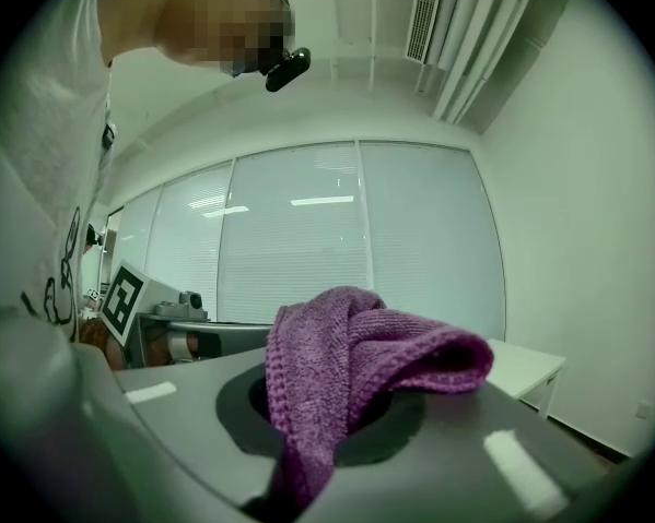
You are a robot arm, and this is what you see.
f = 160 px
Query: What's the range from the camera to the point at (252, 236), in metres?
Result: The point at (252, 236) sits about 1.163 m away.
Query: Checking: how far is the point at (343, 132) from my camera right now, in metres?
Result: Looks like 1.211 m.
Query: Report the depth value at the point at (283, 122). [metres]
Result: I'd say 1.289 m.
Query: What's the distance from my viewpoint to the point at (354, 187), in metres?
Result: I'd estimate 1.138 m.
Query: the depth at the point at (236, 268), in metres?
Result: Estimated at 1.141 m.
